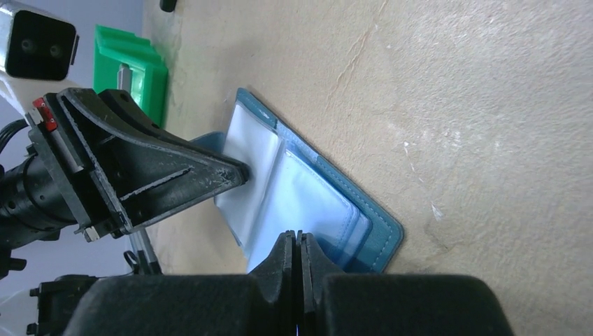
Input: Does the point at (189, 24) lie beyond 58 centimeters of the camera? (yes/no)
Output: no
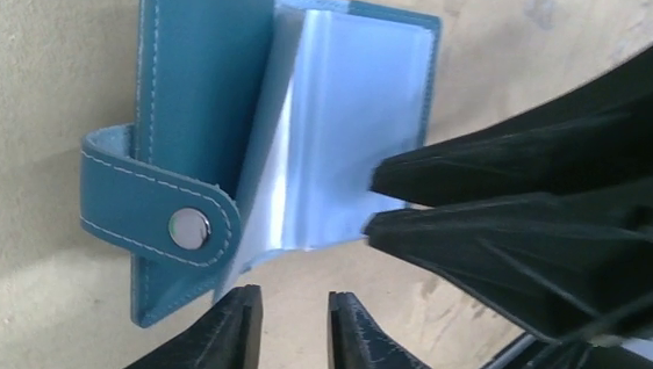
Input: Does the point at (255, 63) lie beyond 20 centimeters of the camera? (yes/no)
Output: no
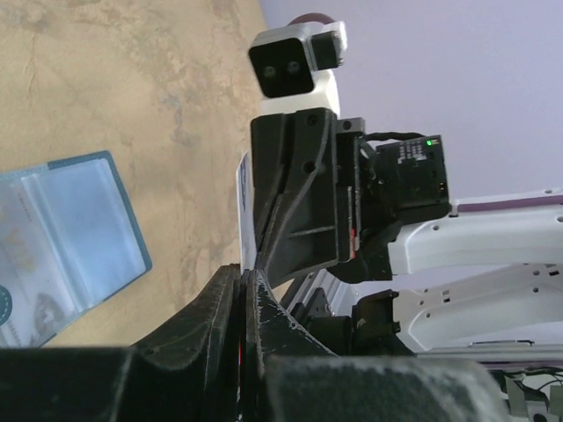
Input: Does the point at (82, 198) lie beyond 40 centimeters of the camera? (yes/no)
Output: no
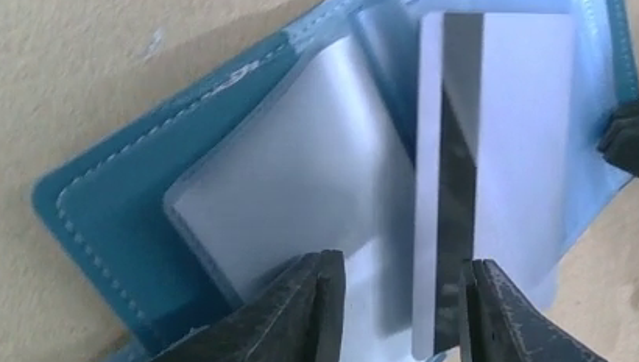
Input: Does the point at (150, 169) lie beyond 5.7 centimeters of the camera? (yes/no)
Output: yes
